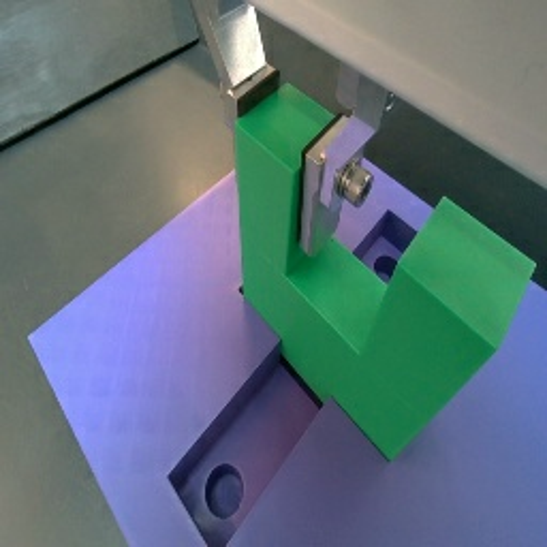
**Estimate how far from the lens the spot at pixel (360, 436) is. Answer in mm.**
159 millimeters

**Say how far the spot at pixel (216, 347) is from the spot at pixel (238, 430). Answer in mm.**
36 millimeters

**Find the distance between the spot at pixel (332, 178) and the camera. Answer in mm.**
111 millimeters

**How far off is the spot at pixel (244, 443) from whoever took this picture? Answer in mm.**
177 millimeters

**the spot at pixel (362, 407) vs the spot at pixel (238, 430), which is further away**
The spot at pixel (238, 430)

